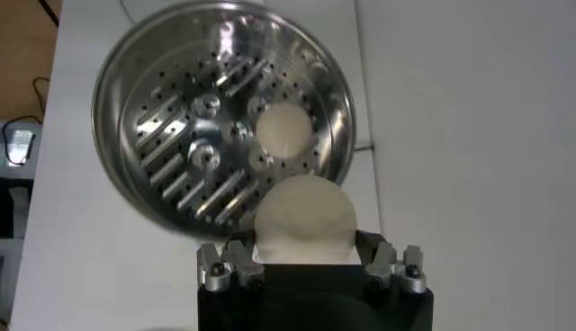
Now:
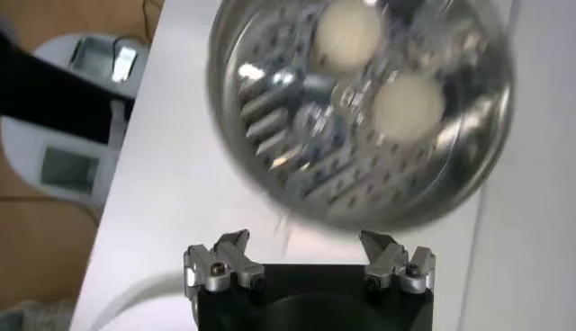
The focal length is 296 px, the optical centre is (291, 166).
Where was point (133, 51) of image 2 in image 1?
[29, 133]
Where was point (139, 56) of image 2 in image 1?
[36, 136]
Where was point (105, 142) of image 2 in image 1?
[11, 235]
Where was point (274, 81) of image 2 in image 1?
[167, 130]
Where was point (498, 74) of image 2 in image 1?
[339, 89]
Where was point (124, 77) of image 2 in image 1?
[23, 160]
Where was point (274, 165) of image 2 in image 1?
[181, 203]
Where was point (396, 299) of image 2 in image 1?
on the gripper
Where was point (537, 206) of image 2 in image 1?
[421, 184]
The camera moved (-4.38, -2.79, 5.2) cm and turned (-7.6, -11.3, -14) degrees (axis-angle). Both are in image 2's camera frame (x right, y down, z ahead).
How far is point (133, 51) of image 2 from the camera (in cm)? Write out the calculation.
In image 1: (29, 133)
Lens distortion: small
With the camera's turn undone = (29, 133) rotated by (7.6, 11.3, 14) degrees = (129, 50)
Parallax in x = 129 - 133 = -4 px, too small to triangulate
Estimated depth ≈ 100.1 cm
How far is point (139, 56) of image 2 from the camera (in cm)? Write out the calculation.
In image 1: (36, 136)
Lens distortion: small
With the camera's turn undone = (36, 136) rotated by (7.6, 11.3, 14) degrees = (134, 54)
Parallax in x = 134 - 139 = -5 px, too small to triangulate
Estimated depth ≈ 99.6 cm
